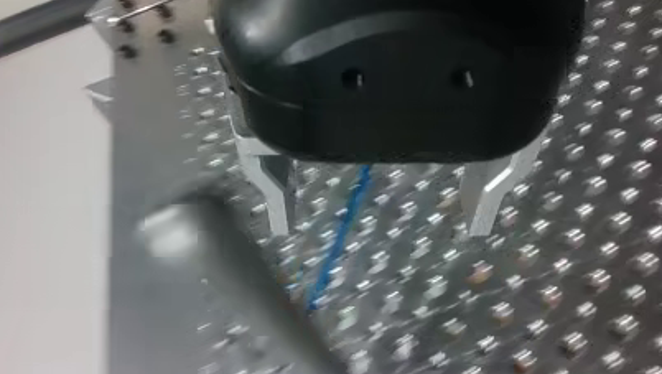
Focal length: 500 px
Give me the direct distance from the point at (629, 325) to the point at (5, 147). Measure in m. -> Roughly 0.371 m.
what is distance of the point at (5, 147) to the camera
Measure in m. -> Close to 0.339 m.
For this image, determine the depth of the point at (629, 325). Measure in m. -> About 0.186 m from the camera.
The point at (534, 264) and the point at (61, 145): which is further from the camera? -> Looks like the point at (61, 145).
